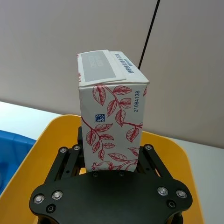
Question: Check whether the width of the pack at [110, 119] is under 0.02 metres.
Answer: no

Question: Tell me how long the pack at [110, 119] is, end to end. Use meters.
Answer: approximately 0.086 metres

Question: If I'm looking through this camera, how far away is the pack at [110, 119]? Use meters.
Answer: approximately 0.105 metres

